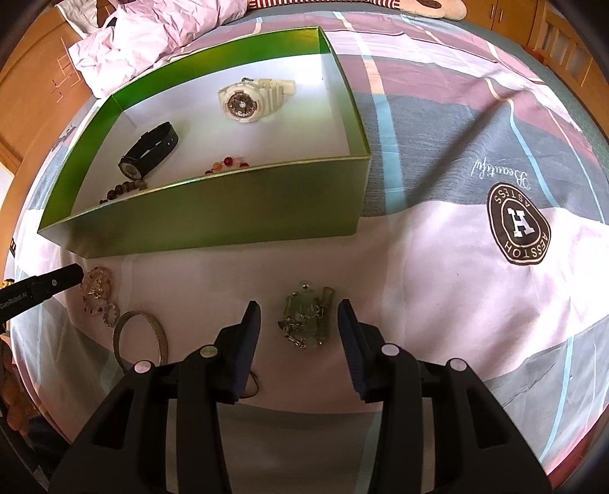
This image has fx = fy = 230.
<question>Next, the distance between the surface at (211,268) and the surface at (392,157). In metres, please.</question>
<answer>My estimate is 0.164 metres.</answer>
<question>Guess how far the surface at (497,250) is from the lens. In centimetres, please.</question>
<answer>13.3 centimetres or so.</answer>
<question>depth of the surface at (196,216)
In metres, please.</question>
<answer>It's 0.118 metres away.</answer>
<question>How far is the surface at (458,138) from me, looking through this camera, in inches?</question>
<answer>6.9 inches or so.</answer>
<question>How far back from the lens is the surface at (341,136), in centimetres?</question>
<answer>It's about 18.4 centimetres away.</answer>
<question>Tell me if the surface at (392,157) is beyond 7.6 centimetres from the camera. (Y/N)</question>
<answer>Y</answer>
